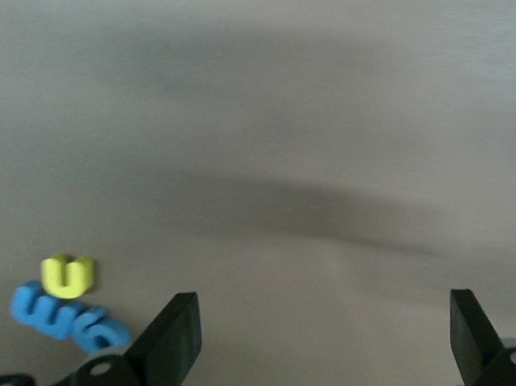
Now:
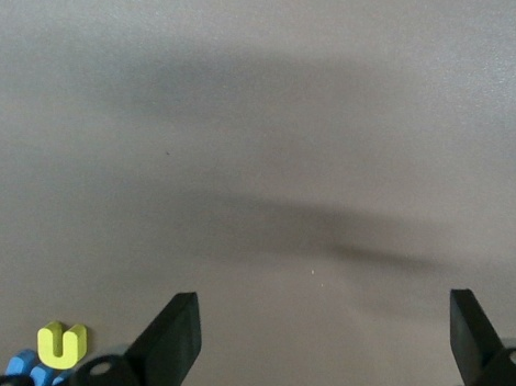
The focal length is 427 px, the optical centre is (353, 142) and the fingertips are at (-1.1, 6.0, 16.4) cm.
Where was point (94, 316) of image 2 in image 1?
[100, 249]
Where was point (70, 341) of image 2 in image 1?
[77, 272]
